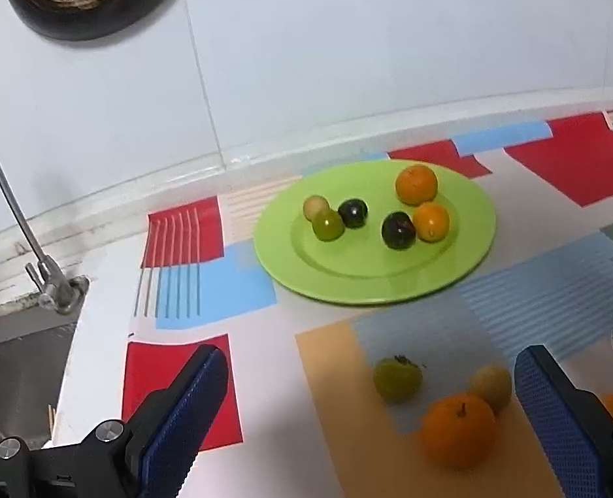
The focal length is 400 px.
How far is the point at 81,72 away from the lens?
0.353m

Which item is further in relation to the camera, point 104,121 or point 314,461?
point 104,121

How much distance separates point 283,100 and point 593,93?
472mm

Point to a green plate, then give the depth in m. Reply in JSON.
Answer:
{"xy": [376, 284], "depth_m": 0.294}

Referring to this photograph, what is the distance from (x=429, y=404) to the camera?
0.721 ft

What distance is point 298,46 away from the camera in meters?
0.389

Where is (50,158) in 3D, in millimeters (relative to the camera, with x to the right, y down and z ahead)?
(-308, -102, 398)

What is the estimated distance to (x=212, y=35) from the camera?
1.198ft

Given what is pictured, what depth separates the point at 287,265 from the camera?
0.327 m

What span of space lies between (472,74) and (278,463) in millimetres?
468

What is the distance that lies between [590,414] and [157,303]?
32.6 centimetres

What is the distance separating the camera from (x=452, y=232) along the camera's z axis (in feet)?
1.086

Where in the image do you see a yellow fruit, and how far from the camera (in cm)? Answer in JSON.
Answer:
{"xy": [492, 387], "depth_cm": 19.4}

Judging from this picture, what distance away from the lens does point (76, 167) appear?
41.2 centimetres

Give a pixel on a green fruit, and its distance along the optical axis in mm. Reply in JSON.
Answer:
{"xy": [396, 379], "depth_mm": 216}

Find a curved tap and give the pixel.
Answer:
(1, 180)

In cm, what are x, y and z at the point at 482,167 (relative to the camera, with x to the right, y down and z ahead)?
(20.4, -9.6, 43.0)

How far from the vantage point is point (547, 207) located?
346mm

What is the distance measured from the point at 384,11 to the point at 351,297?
313mm

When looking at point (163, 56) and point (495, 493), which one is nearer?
point (495, 493)
